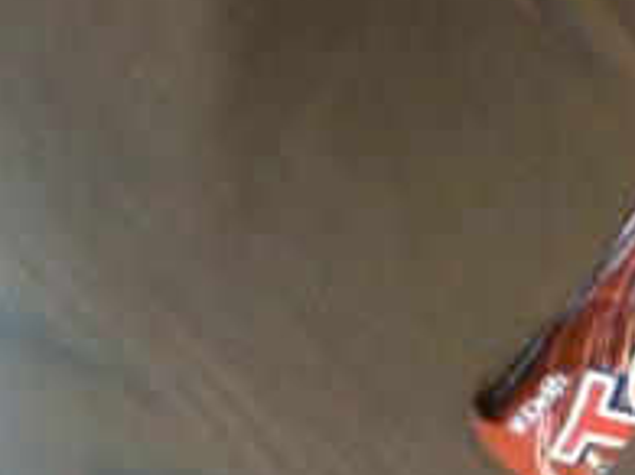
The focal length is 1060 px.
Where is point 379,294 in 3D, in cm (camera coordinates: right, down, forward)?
(1.9, 2.0, 38.0)

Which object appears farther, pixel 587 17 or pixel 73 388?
pixel 587 17

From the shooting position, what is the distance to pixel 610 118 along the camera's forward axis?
396mm

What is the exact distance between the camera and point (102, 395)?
0.359 metres

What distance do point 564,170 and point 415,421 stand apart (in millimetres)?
100

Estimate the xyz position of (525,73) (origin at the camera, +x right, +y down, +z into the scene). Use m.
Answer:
(0.066, -0.055, 0.388)

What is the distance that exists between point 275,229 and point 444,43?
84mm

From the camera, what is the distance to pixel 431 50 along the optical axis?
1.245ft

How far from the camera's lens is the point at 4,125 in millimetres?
346

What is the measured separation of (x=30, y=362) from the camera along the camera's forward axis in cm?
35.3

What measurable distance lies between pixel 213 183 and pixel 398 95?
69 mm

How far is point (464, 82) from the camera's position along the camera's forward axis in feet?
1.255

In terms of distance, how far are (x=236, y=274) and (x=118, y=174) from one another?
5.3 cm

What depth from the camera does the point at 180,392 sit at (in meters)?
0.366

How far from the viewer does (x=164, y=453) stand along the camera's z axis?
36.6cm

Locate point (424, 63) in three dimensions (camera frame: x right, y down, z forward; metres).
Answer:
(0.033, -0.058, 0.379)

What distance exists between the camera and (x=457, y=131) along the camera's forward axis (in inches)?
15.09

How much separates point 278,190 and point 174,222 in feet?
0.122

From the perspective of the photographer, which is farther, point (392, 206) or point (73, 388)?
point (392, 206)

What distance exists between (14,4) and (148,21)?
0.045m
